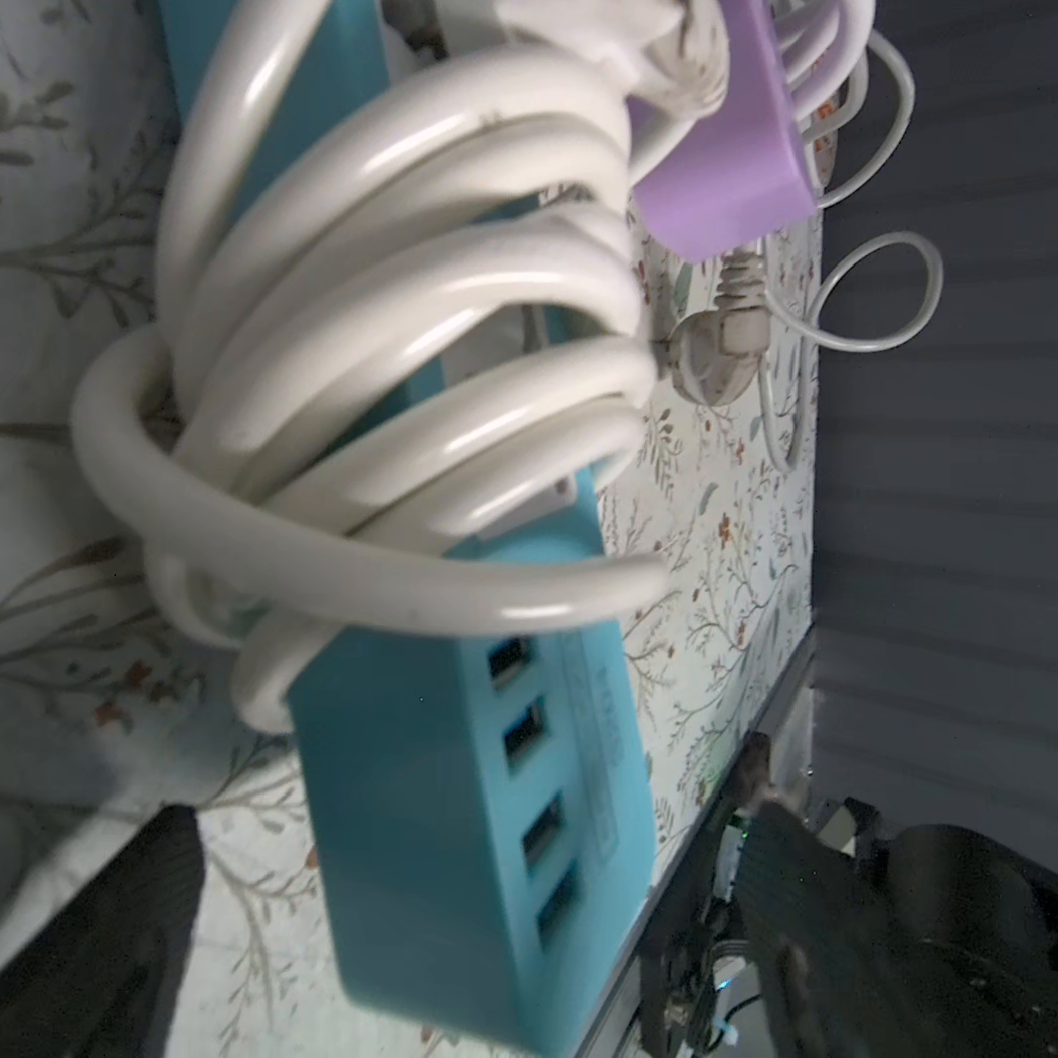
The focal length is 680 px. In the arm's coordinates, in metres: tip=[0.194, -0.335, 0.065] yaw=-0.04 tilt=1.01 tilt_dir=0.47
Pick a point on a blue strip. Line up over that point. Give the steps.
Blue strip: pixel (443, 845)
Going straight down, the gripper lands at: (469, 837)
Offset right in the picture ≈ -0.012 m
Offset up in the picture ≈ 0.008 m
Picture right, in the arm's axes = (cos(yaw), sin(yaw)) = (cos(-0.04), sin(-0.04)) = (0.999, -0.040)
Picture up, in the arm's axes = (-sin(yaw), cos(yaw)) = (0.040, 0.999)
Move = offset right × picture right + offset up × picture up = -0.012 × (0.999, -0.040) + 0.008 × (0.040, 0.999) = (-0.012, 0.008) m
New position = tip + move = (0.194, -0.335) + (-0.012, 0.008) = (0.182, -0.327) m
Distance to move = √((-0.012)² + 0.008²) = 0.014 m
Lined up before the move (within 0.02 m)? 0.014 < 0.02, so yes
